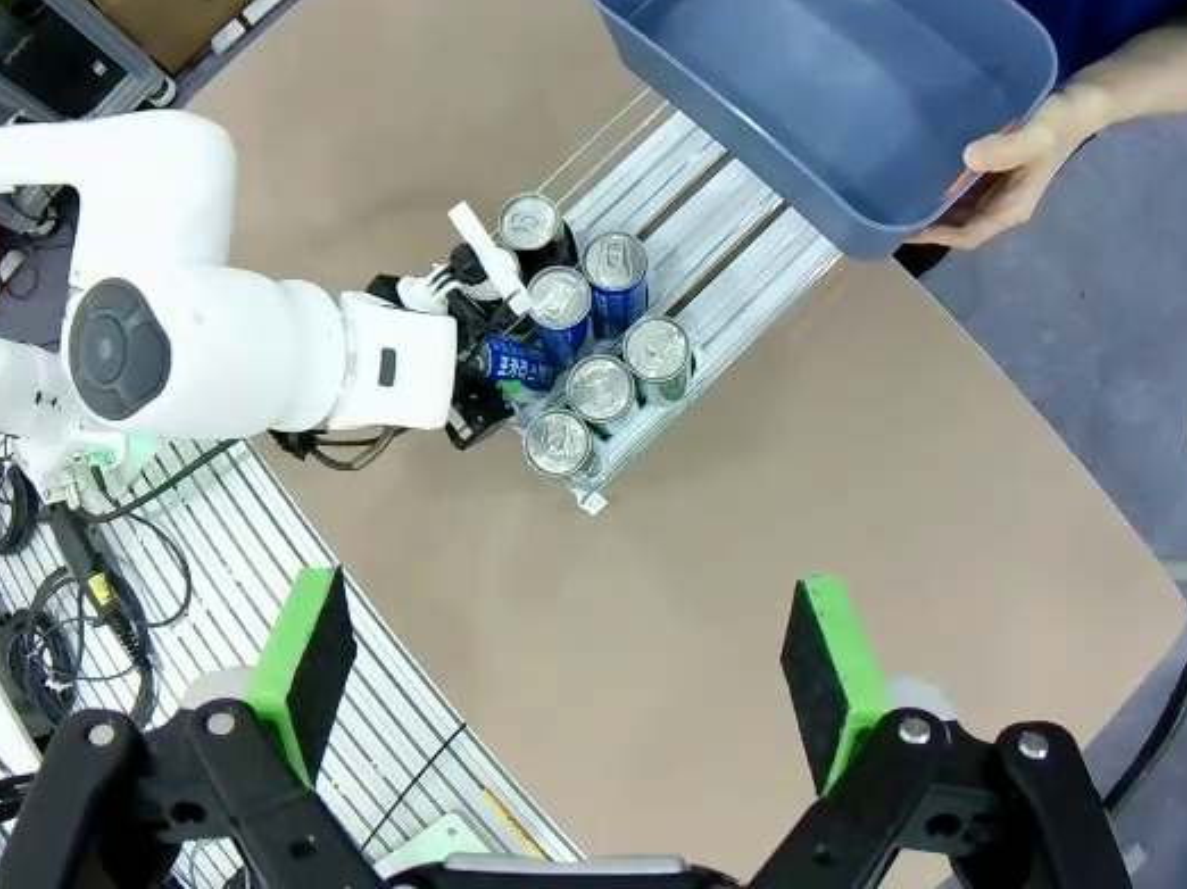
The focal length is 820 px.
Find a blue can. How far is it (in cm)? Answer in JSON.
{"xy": [560, 292], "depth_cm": 61.5}
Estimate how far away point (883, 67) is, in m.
0.54
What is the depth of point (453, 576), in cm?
75.3
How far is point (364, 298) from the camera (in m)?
0.46
